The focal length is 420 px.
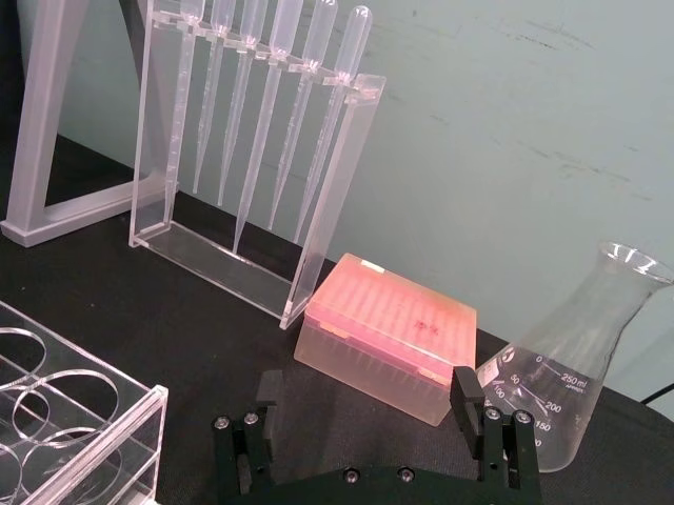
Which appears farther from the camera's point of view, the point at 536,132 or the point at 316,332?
the point at 536,132

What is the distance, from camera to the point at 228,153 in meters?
0.30

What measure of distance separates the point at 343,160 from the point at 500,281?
0.53 m

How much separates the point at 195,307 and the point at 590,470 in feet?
1.01

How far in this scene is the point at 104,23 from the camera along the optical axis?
72.0 cm

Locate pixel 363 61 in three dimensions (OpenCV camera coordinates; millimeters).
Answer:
(41, -288, 620)

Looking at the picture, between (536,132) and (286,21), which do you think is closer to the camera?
(286,21)

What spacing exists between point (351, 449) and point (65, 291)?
0.721ft

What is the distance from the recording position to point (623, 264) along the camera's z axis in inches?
8.84

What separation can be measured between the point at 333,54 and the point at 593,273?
52.2 centimetres

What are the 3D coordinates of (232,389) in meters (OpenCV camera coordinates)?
(-0.065, 0.085, 0.258)

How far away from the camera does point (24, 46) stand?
74.9cm

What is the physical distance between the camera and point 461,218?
68.2cm

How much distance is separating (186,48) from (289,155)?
0.10 m

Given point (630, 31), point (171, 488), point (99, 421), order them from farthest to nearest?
point (630, 31) → point (171, 488) → point (99, 421)

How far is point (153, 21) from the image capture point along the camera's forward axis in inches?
10.36

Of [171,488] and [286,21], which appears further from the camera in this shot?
[286,21]

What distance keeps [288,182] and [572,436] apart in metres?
0.58

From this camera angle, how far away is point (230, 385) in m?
0.26

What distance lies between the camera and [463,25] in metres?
0.56

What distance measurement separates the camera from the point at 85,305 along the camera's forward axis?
280 millimetres

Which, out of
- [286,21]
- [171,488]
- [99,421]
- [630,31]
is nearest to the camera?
[99,421]

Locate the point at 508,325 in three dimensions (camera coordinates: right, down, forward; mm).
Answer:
(306, 129, 737)
